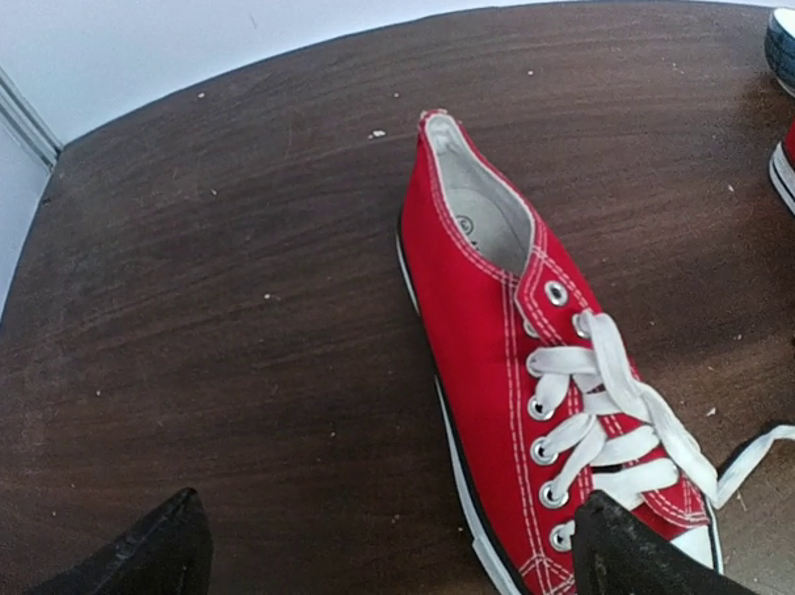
1. Q: lateral offset of the shoe near x=554, y=421 from the end effector's fingertips. Round it. Tell me briefly.
Looks like 0.06 meters to the right.
2. how far is the shoe near x=554, y=421 in front of gripper along the direction its pointing
Round it. Tell me briefly.
It's 0.05 meters.
